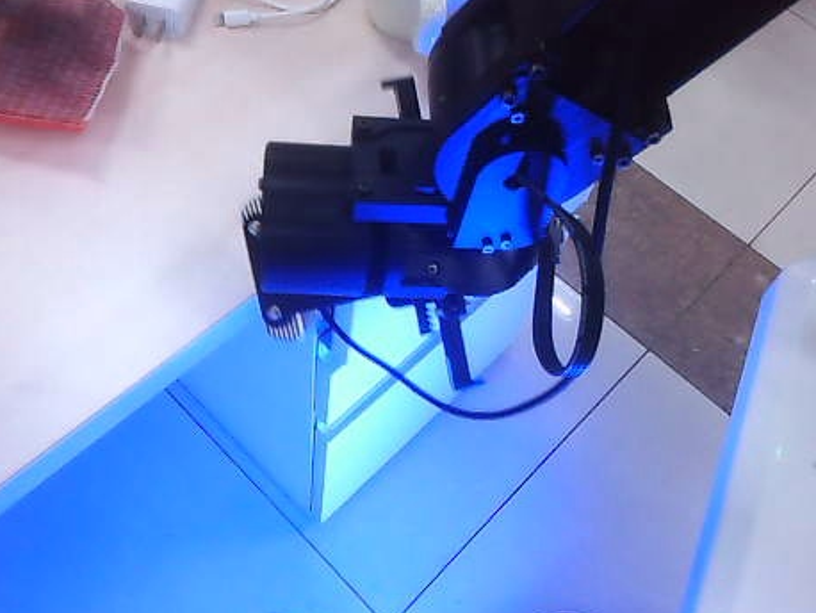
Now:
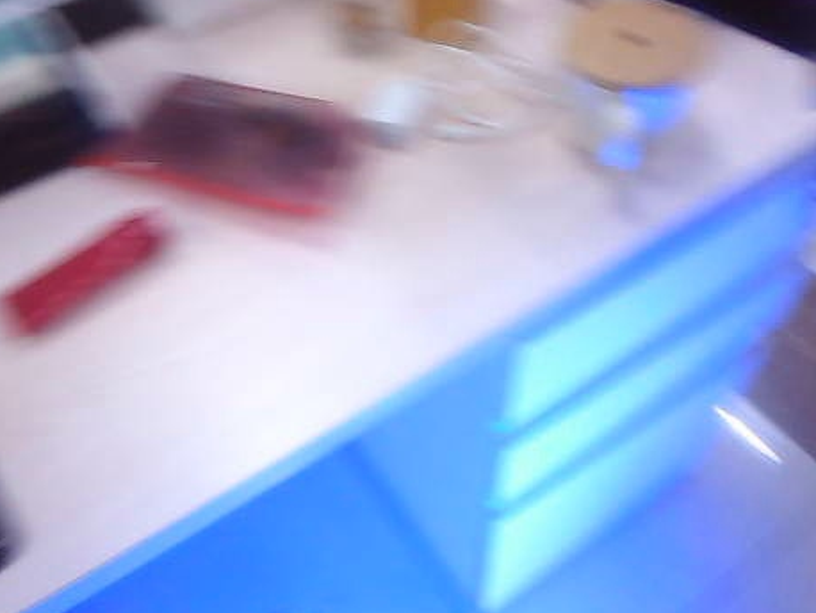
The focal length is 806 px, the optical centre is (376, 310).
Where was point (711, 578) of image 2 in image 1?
[535, 453]
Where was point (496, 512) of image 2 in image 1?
[323, 431]
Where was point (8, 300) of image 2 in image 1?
out of view
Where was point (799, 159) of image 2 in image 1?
hidden
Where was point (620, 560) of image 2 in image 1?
[452, 449]
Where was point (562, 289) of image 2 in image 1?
hidden
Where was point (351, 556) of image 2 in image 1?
[181, 487]
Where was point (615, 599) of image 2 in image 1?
[449, 487]
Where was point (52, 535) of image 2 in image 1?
out of view
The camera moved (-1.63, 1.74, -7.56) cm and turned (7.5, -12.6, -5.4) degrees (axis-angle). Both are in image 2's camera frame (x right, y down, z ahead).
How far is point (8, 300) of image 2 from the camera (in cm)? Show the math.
In image 1: out of view, so can't triangulate
Depth ≈ 55.4 cm
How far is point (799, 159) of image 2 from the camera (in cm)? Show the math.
In image 1: hidden, so can't triangulate
Depth ≈ 63.3 cm
